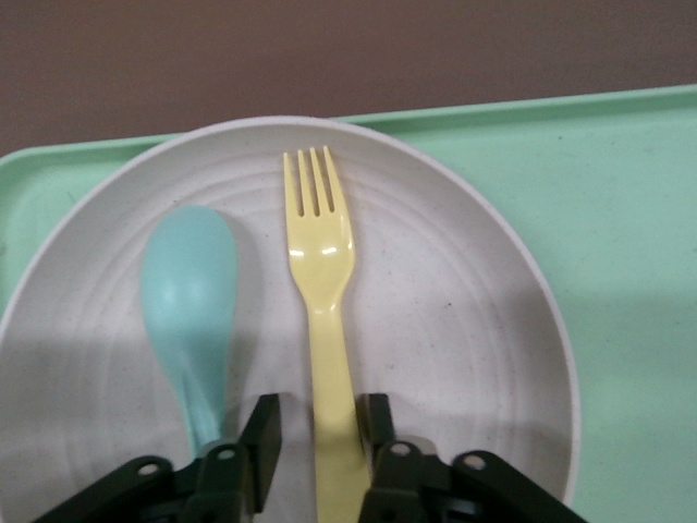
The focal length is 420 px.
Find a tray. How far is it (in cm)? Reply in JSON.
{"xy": [591, 174], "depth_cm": 16.5}
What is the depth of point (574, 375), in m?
0.14
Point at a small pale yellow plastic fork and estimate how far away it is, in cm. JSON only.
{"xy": [320, 239], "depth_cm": 15.5}
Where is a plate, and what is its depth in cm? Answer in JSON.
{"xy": [453, 324], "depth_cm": 16.0}
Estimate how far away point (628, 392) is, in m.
0.16
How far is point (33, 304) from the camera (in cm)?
14.4
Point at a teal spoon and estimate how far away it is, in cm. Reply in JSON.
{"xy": [190, 258], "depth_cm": 14.3}
